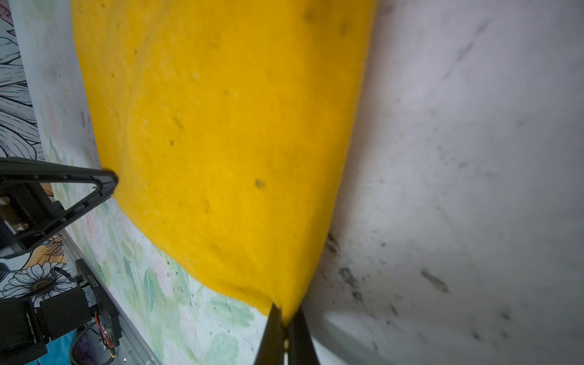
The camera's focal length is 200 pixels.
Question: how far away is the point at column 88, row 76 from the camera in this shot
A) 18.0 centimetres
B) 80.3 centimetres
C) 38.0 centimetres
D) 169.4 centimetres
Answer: A)

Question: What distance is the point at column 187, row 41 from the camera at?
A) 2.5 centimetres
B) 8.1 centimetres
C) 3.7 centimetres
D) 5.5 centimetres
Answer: B)

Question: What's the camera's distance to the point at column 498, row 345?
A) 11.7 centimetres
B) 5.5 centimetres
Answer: B)

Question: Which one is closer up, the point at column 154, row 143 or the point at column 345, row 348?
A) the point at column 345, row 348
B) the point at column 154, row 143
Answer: A)

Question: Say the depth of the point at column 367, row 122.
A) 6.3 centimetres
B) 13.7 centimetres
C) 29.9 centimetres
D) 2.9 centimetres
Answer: A)

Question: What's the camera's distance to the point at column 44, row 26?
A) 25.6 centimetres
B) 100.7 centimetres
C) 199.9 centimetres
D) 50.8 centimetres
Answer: A)

